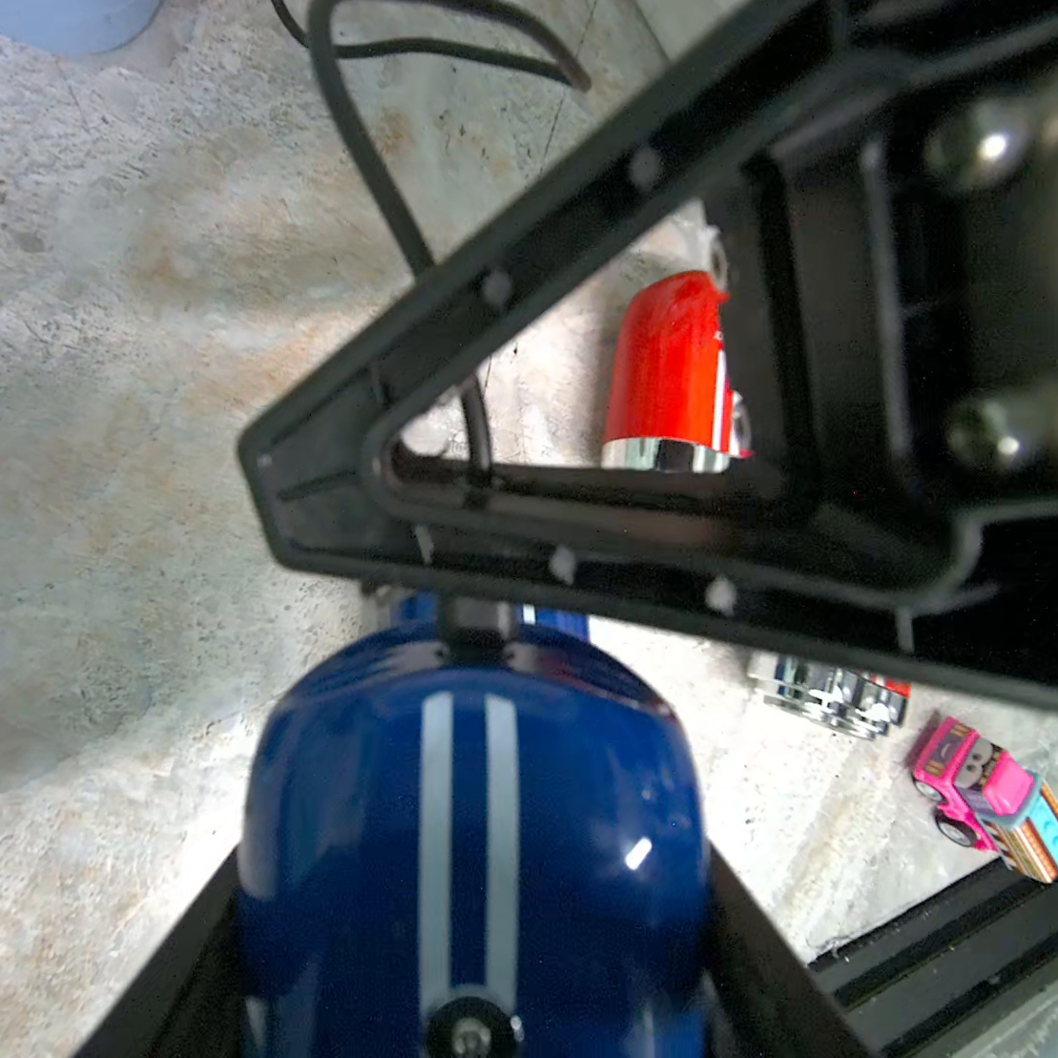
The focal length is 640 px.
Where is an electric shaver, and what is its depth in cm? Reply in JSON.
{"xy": [463, 803], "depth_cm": 6.6}
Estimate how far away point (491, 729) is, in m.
0.07
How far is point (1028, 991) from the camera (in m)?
0.27
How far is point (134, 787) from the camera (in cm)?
15.7
